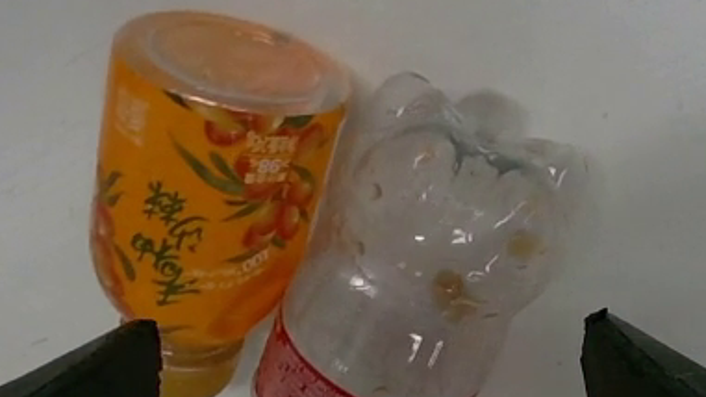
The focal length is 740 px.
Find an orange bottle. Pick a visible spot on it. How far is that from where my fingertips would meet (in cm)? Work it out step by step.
Where the fingertips would meet: at (370, 332), depth ≈ 14.9 cm
Orange bottle: at (199, 204), depth ≈ 18.2 cm
Forward = object depth − fingertip depth = 18.2 − 14.9 = 3.3 cm
Right of the fingertips ≈ -4.4 cm
Down from the fingertips ≈ -2.7 cm
Straight-line distance = √(forward² + right² + down²) = √(3.3² + (-4.4)² + (-2.7)²) = 6.1 cm
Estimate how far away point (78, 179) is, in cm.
27.4
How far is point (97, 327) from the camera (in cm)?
29.1
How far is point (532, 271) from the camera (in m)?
0.18
